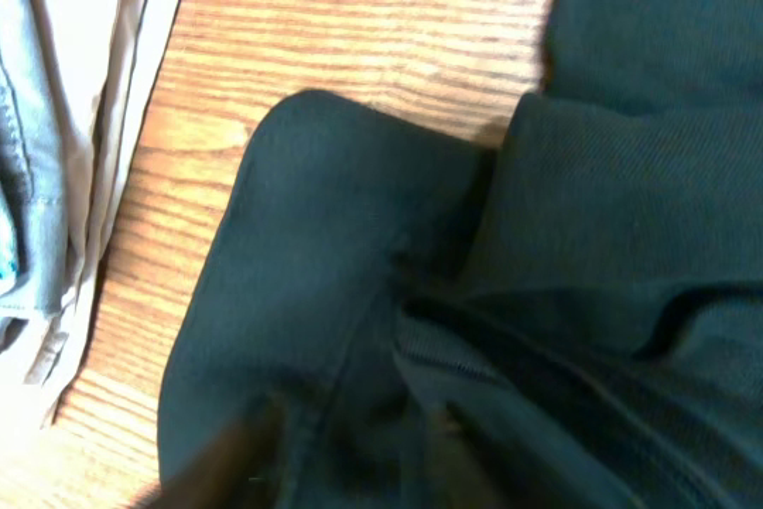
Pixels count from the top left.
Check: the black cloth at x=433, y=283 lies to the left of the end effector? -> No.
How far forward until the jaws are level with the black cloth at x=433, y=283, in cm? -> 6.1 centimeters.
